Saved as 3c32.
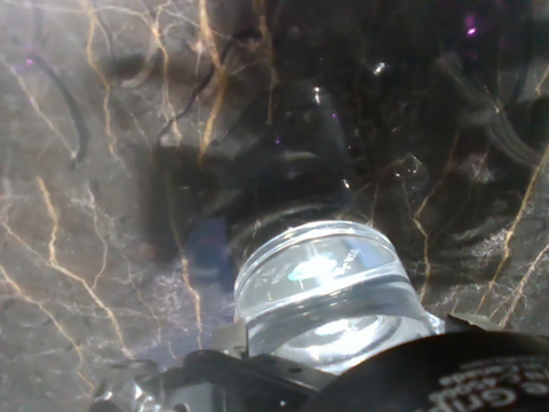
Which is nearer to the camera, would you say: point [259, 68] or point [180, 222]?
point [259, 68]
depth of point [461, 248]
24.1 cm
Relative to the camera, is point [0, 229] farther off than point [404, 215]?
no
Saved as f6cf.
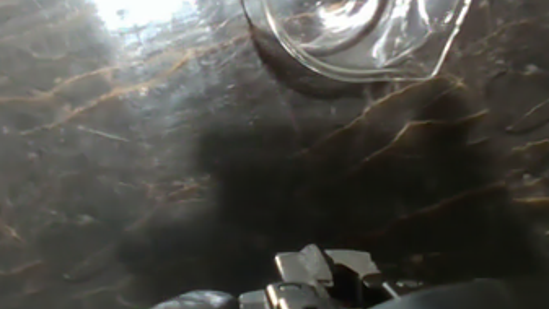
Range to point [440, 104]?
41.6 cm
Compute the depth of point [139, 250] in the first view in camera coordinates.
20.2 cm
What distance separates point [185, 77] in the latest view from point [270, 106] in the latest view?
4.9 cm
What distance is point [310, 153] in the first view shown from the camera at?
18.6 cm
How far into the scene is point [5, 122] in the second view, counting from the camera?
38.6 cm
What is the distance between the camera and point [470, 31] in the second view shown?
41.2 cm
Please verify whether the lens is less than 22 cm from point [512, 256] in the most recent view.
no
